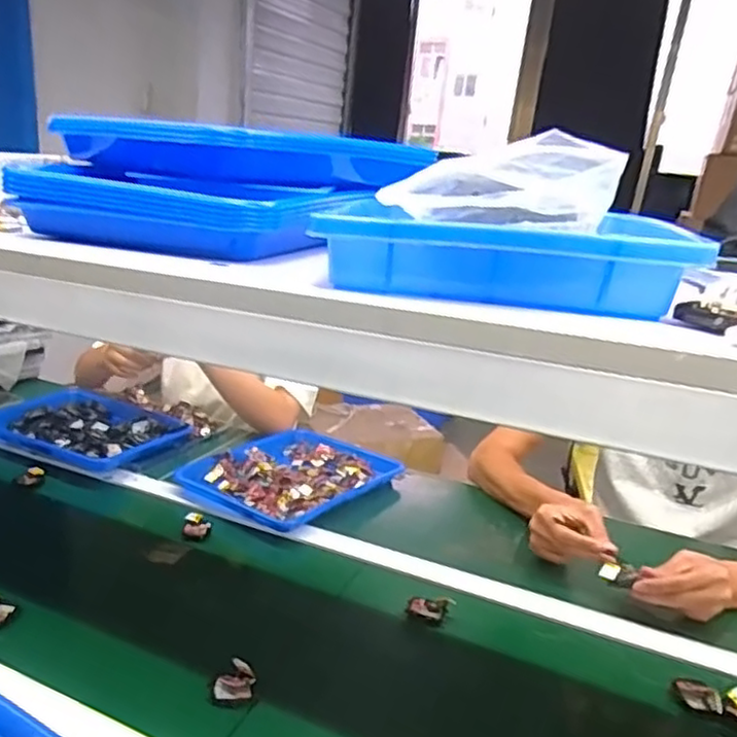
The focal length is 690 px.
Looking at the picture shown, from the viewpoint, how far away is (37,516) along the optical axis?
6.570 ft

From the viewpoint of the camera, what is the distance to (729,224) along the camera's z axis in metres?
0.90

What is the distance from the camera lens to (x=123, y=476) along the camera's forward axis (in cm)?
103.5

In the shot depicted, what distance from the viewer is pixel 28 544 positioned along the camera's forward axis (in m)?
2.00

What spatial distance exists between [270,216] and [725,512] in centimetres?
89.2

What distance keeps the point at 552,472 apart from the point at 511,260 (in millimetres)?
999

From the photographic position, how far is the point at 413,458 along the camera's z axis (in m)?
2.43

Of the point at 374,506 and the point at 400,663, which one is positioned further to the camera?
the point at 374,506

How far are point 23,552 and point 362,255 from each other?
78.62 inches

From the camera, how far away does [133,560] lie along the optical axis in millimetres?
2109

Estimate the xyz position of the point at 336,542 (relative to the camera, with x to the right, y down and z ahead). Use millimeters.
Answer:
(-44, 232, 898)

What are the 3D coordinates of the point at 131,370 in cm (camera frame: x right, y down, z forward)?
(-41.1, 0.4, 116.5)

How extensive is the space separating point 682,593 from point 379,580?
0.34m

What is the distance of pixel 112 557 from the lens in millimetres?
2086

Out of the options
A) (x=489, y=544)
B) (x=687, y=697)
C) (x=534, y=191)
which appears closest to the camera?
(x=534, y=191)

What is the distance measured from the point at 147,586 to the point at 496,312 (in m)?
1.99

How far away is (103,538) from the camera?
2090 millimetres

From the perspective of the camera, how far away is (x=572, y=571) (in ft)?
3.17

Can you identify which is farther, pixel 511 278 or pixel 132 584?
pixel 132 584

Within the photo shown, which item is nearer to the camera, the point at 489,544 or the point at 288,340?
the point at 288,340

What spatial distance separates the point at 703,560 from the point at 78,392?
1.05 m

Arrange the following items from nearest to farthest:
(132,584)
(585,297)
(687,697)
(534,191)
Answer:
1. (534,191)
2. (585,297)
3. (687,697)
4. (132,584)

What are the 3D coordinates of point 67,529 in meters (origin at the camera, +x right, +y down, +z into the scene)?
(-0.963, 0.512, 2.066)
